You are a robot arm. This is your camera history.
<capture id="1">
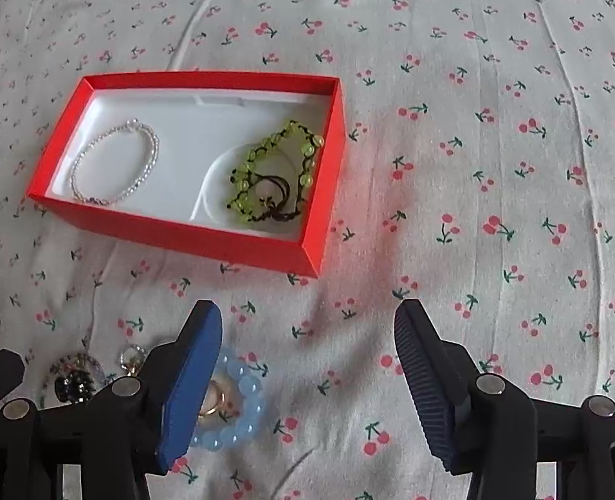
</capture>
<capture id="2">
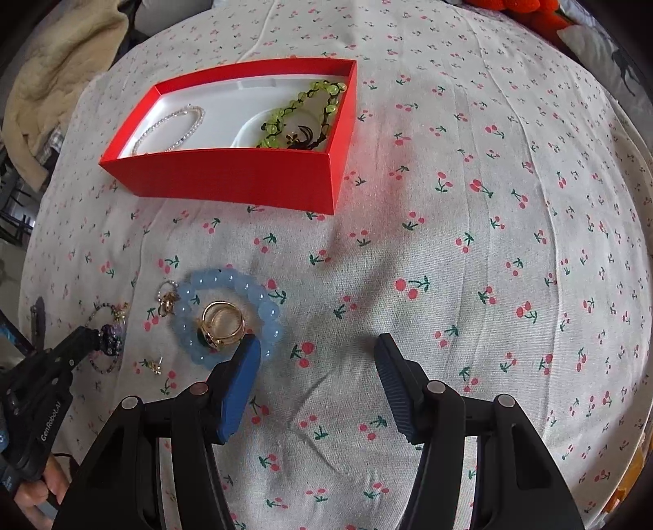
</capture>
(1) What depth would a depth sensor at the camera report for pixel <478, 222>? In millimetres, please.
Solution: about 131 mm
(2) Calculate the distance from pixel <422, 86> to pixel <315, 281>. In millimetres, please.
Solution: about 202 mm
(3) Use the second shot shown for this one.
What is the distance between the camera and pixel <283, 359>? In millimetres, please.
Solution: about 130 mm
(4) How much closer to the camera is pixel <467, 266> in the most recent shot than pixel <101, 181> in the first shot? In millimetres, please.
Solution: 94 mm
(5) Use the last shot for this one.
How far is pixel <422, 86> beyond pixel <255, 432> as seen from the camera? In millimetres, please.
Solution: about 49 mm
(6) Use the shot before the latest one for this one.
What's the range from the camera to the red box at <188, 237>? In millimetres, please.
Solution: about 198 mm
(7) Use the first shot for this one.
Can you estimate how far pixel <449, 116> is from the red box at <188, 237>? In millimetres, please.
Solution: about 174 mm
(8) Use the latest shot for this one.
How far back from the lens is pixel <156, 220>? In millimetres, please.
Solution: about 163 mm
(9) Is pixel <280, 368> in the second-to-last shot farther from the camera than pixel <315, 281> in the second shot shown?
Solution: yes
